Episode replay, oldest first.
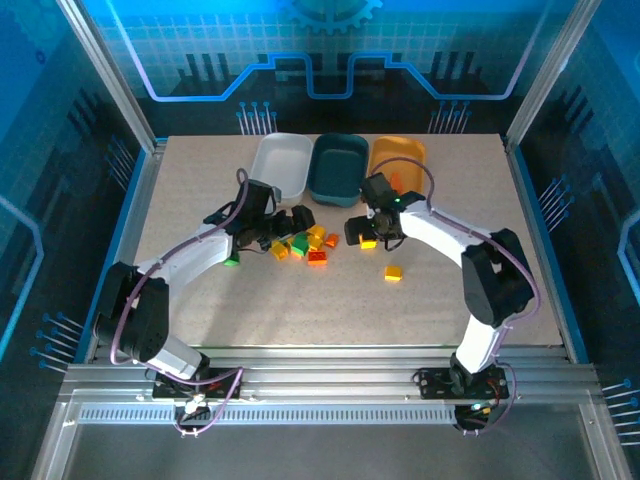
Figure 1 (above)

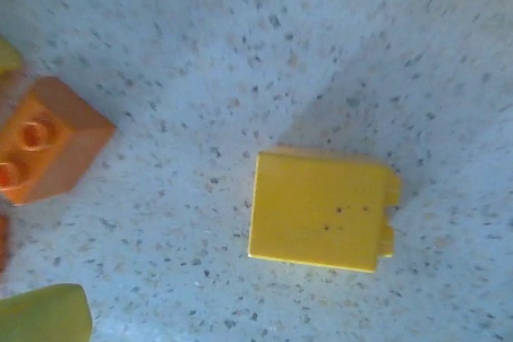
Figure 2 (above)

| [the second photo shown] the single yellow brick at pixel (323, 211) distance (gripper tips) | 4 centimeters. |
